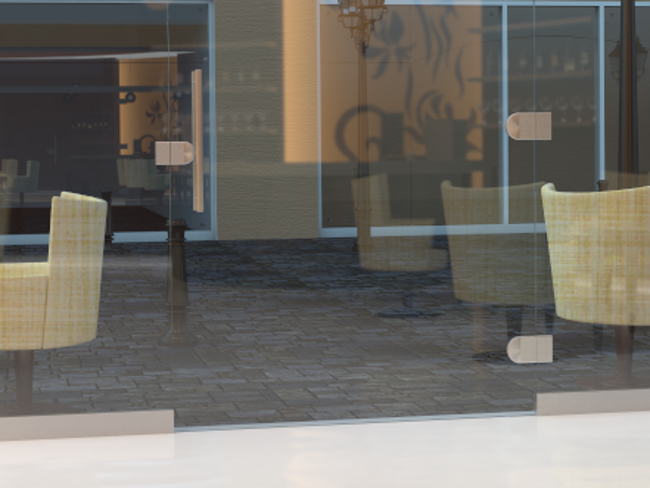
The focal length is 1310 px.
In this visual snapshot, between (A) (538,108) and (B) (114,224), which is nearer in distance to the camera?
(B) (114,224)

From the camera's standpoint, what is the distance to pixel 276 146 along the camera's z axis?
18.5ft

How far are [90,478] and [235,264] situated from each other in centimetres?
121

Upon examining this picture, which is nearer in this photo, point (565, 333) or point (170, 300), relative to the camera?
point (170, 300)

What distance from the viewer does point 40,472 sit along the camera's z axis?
4.92 m

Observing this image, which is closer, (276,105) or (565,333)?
(276,105)

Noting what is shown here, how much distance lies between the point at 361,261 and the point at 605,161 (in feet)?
3.97

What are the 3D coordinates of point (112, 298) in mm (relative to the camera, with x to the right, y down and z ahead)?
(-902, 232, 5520)

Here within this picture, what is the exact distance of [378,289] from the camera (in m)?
5.79

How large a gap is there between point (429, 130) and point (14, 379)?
2.09 m

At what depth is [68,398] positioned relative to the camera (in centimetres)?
551

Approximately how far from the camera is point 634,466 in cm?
506

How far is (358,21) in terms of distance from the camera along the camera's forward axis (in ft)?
18.6

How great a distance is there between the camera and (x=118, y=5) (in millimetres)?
5437

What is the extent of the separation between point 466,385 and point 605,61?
1.58 meters

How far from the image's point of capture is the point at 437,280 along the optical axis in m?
5.84

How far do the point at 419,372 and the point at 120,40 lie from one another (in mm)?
1956

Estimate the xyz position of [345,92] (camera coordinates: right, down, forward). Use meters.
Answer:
(0.09, -0.66, 5.69)

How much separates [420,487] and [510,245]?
1532mm

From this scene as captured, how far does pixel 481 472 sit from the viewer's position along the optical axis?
16.3 ft

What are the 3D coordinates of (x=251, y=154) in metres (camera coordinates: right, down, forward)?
(-0.32, -0.39, 5.61)
